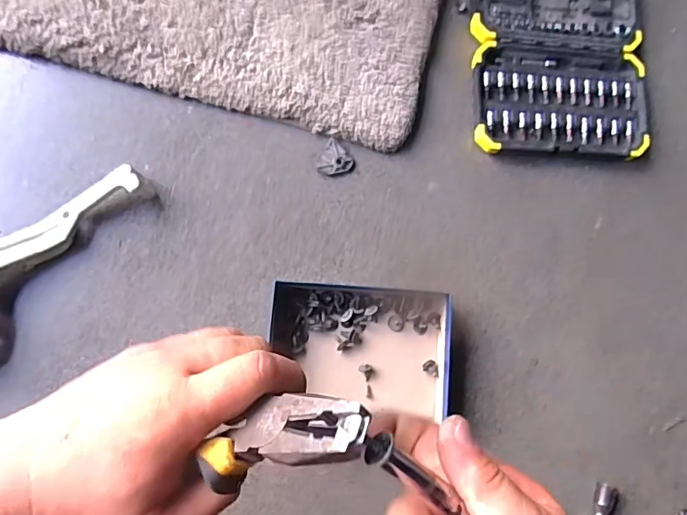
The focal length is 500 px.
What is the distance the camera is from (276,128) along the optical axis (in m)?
0.69

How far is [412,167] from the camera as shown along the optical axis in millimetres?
703

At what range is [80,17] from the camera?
67.7 cm

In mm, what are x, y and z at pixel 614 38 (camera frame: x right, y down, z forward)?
(411, -326, 764)

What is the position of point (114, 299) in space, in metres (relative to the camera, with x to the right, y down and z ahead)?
(-0.277, 0.054, 0.632)

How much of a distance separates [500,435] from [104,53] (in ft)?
2.31

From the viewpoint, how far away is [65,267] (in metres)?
0.63

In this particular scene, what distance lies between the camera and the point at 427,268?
2.206 ft

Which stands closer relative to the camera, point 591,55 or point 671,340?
point 671,340

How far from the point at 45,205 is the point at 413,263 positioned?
18.26 inches

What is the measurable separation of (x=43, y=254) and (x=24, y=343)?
108 millimetres

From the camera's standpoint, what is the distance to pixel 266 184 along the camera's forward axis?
0.68 metres

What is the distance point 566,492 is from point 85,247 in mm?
693

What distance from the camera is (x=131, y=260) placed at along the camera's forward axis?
64.0 cm

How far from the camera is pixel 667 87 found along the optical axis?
788 mm

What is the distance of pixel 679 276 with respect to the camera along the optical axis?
0.71 metres

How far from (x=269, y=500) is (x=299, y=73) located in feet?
1.80

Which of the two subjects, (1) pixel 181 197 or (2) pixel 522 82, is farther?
(2) pixel 522 82

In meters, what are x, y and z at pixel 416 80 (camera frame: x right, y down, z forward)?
(0.103, -0.239, 0.706)

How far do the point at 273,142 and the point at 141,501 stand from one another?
0.54m
